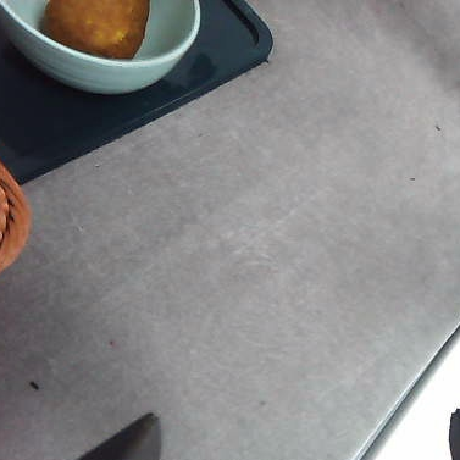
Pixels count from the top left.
Is the Euclidean distance from the gripper fingertips to the rough brown fruit at (x=98, y=27) greater than 47 cm?
A) Yes
B) No
Answer: B
in this photo, which way does the rough brown fruit at (x=98, y=27) have to slide to end up at the bowl at (x=173, y=18): right or left?
A) right
B) left
Answer: A
Would 60 cm of travel straight ahead put the fingertips further forward than the bowl at (x=173, y=18)?
A) Yes
B) No
Answer: A
